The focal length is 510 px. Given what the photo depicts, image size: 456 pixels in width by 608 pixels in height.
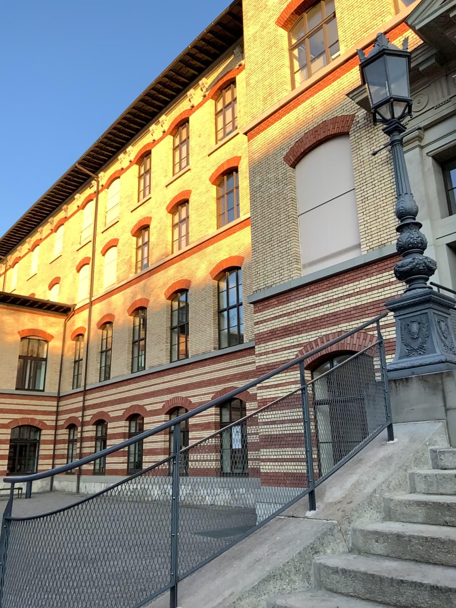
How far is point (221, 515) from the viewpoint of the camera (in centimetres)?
289

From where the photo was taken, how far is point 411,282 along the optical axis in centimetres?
486

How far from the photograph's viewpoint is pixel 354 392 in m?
3.74

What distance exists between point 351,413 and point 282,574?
1282mm

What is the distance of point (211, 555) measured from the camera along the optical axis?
116 inches

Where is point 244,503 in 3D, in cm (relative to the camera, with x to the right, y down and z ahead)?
(10, 121, 297)

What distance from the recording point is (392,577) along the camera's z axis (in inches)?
97.4

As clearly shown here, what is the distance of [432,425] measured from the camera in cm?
405

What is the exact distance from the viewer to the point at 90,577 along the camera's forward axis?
2.61 metres

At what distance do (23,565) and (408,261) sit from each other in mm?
4009

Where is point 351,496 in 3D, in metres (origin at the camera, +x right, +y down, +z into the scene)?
(0.80, 1.28, 3.26)

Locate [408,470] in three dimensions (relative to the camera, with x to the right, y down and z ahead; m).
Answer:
(1.27, 1.21, 3.53)

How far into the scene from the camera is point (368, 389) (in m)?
3.91

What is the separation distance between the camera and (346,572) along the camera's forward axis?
2617 millimetres
